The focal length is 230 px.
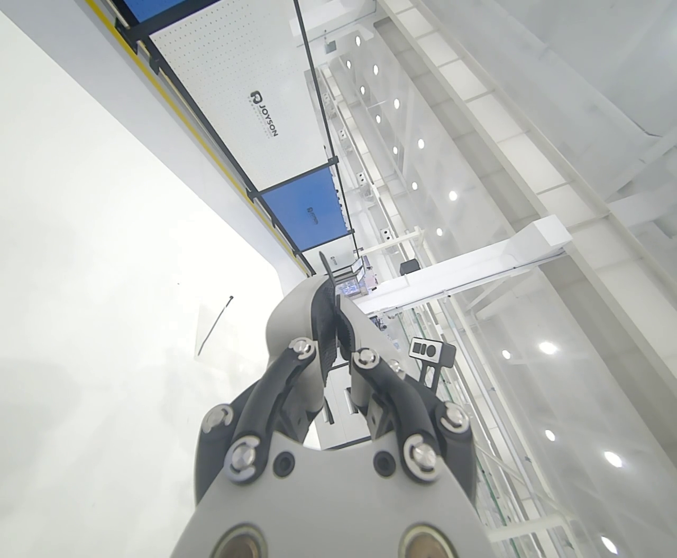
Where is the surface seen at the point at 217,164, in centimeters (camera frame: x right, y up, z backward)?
(-79.4, 83.4, -162.0)

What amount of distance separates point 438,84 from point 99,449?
5.516 meters

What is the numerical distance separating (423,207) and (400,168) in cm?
103.5

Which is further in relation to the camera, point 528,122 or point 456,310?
point 456,310

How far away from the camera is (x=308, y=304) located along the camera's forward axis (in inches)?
4.21

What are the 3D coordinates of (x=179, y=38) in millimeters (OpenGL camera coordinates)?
(-813, 1309, -1252)

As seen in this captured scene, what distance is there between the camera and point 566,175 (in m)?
3.132

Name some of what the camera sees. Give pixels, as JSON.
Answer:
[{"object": "black strip", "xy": [322, 260]}]

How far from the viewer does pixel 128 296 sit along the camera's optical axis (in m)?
0.250

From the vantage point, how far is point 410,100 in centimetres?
441.0

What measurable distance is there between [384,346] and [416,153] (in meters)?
5.468

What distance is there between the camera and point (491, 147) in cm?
347.6

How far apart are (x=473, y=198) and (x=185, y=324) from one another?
4694 millimetres

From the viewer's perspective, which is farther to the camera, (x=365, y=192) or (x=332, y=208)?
(x=365, y=192)

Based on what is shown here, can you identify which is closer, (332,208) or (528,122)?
(332,208)

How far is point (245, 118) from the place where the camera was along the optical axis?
62.55 inches

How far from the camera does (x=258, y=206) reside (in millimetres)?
2125

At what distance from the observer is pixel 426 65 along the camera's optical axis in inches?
159.44
